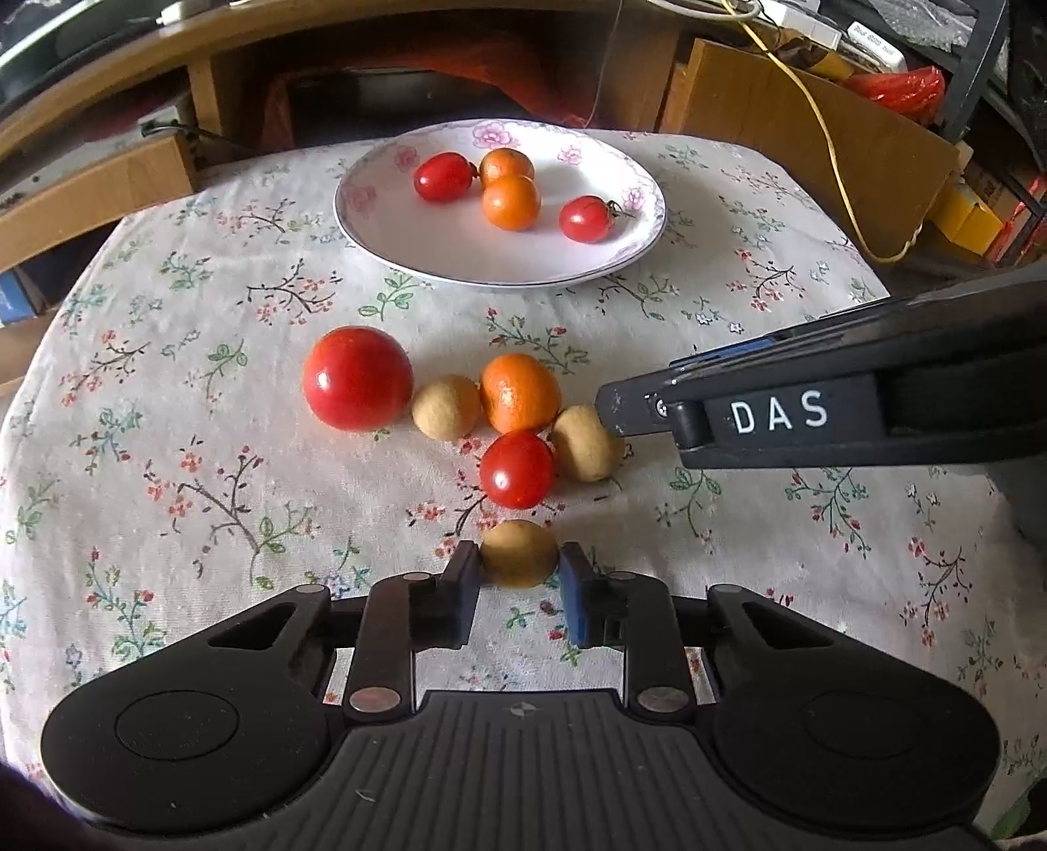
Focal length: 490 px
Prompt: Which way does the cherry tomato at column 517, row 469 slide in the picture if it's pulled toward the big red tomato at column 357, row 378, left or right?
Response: left

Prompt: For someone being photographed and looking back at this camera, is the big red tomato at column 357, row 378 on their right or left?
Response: right

